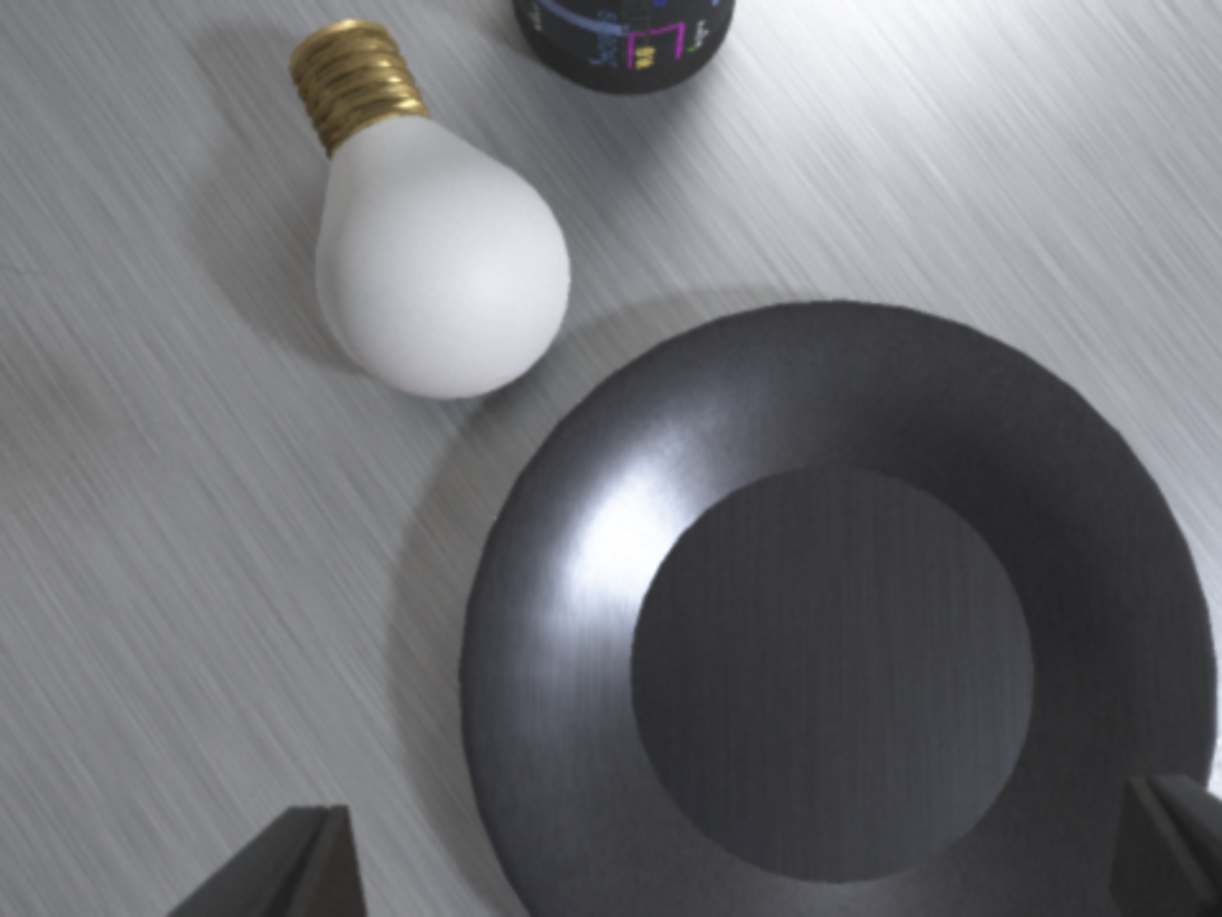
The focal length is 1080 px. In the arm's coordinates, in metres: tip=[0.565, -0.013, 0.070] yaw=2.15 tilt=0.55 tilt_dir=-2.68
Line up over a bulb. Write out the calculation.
Bulb: at (421, 230)
Where the gripper would land: (659, 714)
Error right in the image ≈ -0.047 m
Error up in the image ≈ 0.101 m
Image right, in the arm's axes = (cos(yaw), sin(yaw)) = (cos(2.15), sin(2.15)) = (-0.547, 0.837)
Image up, in the arm's axes = (-sin(yaw), cos(yaw)) = (-0.837, -0.547)
Move = error right × image right + error up × image up = -0.047 × (-0.547, 0.837) + 0.101 × (-0.837, -0.547) = (-0.059, -0.095) m
New position = tip + move = (0.565, -0.013) + (-0.059, -0.095) = (0.506, -0.108) m
Length of the move = √((-0.059)² + (-0.095)²) = 0.112 m
Lined up to begin with (within 0.02 m)? 0.112 ≥ 0.02, so no
